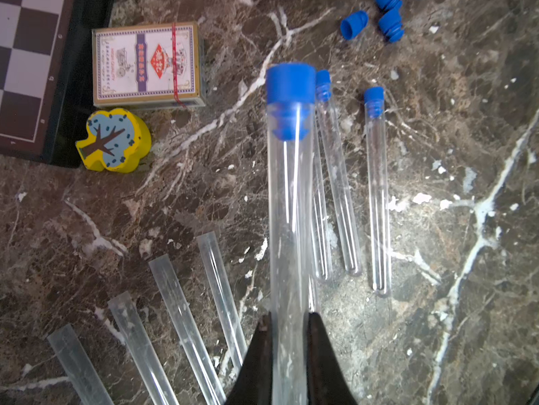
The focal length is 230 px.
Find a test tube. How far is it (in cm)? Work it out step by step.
Pixel: (373, 97)
Endpoints: (373, 87), (383, 296)
Apparent size = sqrt((383 - 373)^2 + (296 - 87)^2) = 209 px
Physical size: about 16.3 cm
Depth = focal length * physical size / apparent size = 230 * 16.3 / 209 = 17.9 cm
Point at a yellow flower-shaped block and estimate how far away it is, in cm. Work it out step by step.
Pixel: (117, 144)
Endpoints: (111, 171), (115, 109)
Apparent size = sqrt((115 - 111)^2 + (171 - 109)^2) = 62 px
Physical size: about 4.8 cm
Depth = focal length * physical size / apparent size = 230 * 4.8 / 62 = 17.8 cm
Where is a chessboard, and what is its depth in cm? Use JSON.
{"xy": [19, 81], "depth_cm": 17.9}
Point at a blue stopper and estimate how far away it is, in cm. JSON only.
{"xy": [355, 23], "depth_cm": 18.8}
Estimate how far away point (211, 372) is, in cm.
19.7
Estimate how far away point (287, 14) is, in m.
0.204
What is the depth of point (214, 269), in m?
0.198
